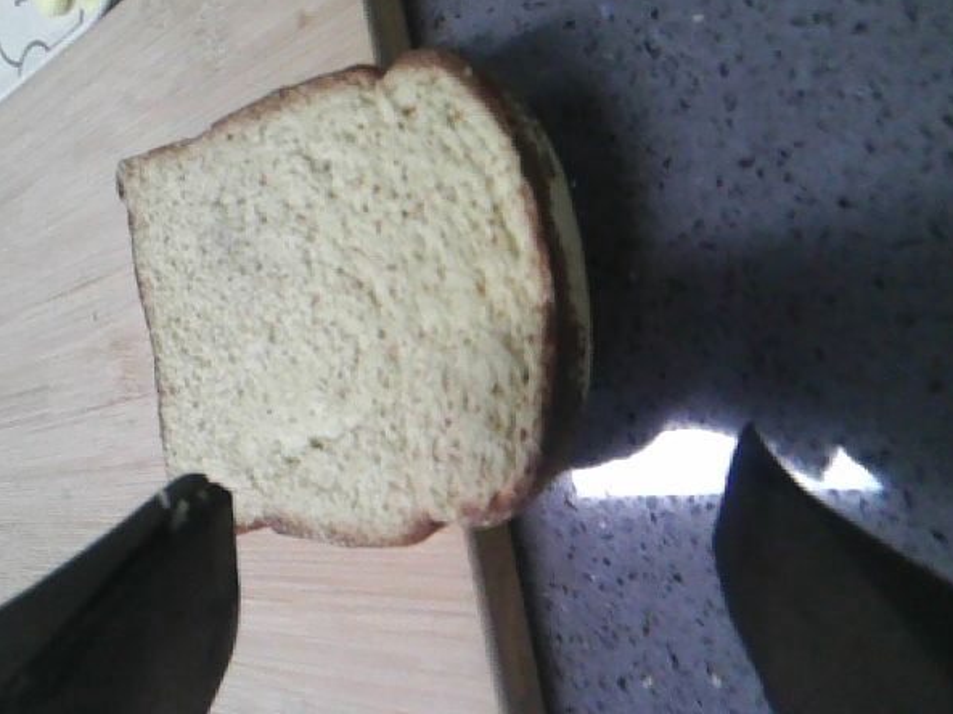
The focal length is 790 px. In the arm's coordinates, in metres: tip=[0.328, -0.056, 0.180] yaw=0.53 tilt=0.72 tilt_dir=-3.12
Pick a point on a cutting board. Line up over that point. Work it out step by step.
Cutting board: pixel (412, 629)
Spot straight below the gripper: (677, 439)
Offset right in the image ≈ -0.067 m
Offset up in the image ≈ -0.053 m
Image right, in the arm's axes = (cos(yaw), sin(yaw)) = (cos(0.53), sin(0.53)) = (0.863, 0.506)
Image up, in the arm's axes = (-sin(yaw), cos(yaw)) = (-0.506, 0.863)
Move = offset right × image right + offset up × image up = -0.067 × (0.863, 0.506) + (-0.053) × (-0.506, 0.863) = (-0.031, -0.080) m
Goal = tip + move = (0.328, -0.056) + (-0.031, -0.080) = (0.297, -0.136) m
Distance to move = √((-0.031)² + (-0.080)²) = 0.086 m
Lined up before the move (within 0.02 m)? 0.086 ≥ 0.02, so no
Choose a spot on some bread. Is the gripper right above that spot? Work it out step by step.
Bread: pixel (360, 267)
Spot straight below the gripper: (677, 439)
Offset right in the image ≈ -0.061 m
Offset up in the image ≈ 0.039 m
Image right, in the arm's axes = (cos(yaw), sin(yaw)) = (cos(0.53), sin(0.53)) = (0.863, 0.506)
Image up, in the arm's axes = (-sin(yaw), cos(yaw)) = (-0.506, 0.863)
Move = offset right × image right + offset up × image up = -0.061 × (0.863, 0.506) + 0.039 × (-0.506, 0.863) = (-0.072, 0.003) m
Goal = tip + move = (0.328, -0.056) + (-0.072, 0.003) = (0.256, -0.053) m
Distance to move = √((-0.072)² + 0.003²) = 0.072 m
Lined up (within 0.02 m)? 0.072 ≥ 0.02, so no
